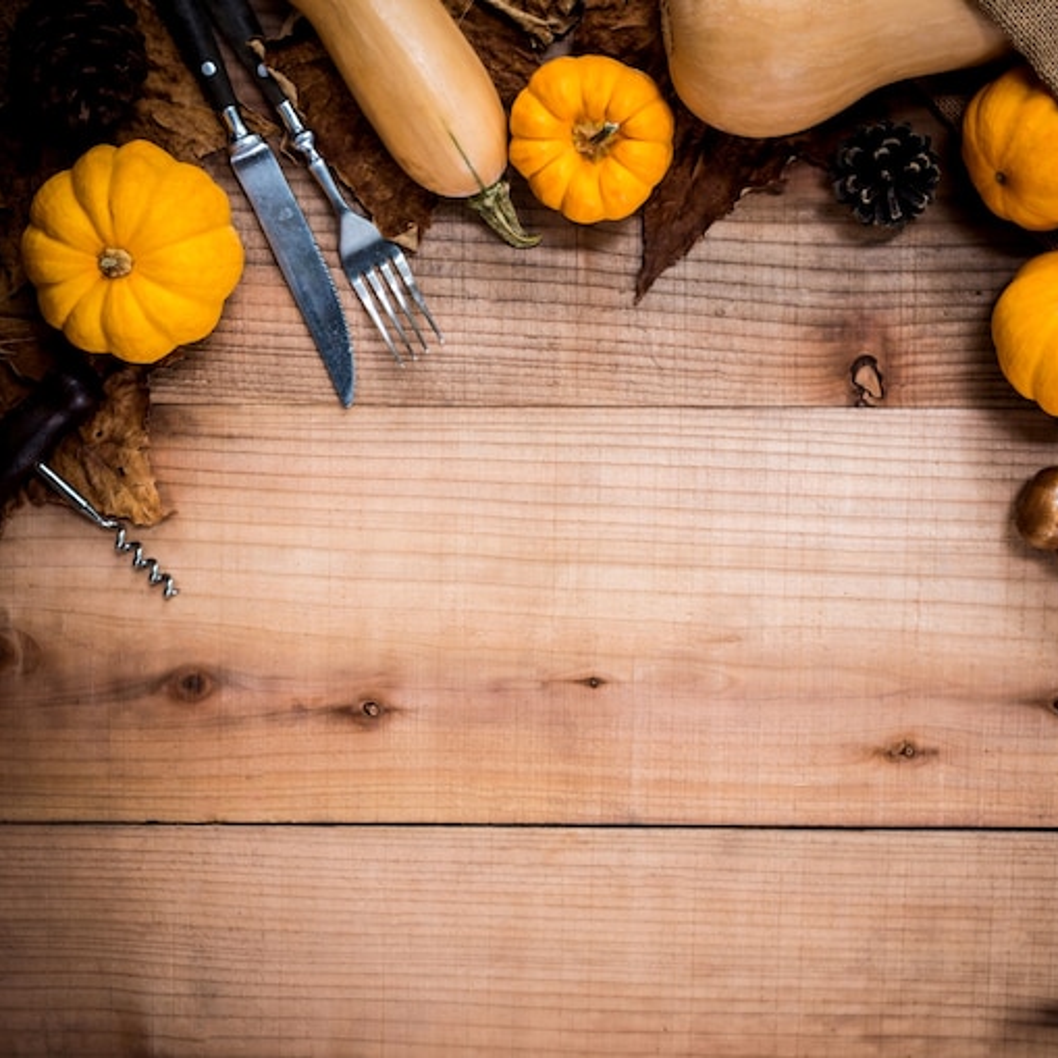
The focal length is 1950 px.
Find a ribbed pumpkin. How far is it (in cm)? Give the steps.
Position in the image: (131, 252)
Endpoints: (55, 175), (213, 329)
Size in pixels = sqrt((213 - 55)**2 + (329 - 175)**2) = 221 px
Real size ~ 9.2 cm
Depth = focal length * real size / size in pixels = 1950 * 9.2 / 221 = 81.2 cm
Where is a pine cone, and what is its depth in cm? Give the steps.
Position in the image: (884, 173)
Endpoints: (832, 179), (936, 167)
Size in pixels = sqrt((936 - 832)**2 + (179 - 167)**2) = 105 px
Real size ~ 4.5 cm
Depth = focal length * real size / size in pixels = 1950 * 4.5 / 105 = 83.6 cm
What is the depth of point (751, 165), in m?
0.859
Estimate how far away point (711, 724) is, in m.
0.889
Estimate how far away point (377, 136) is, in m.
0.854
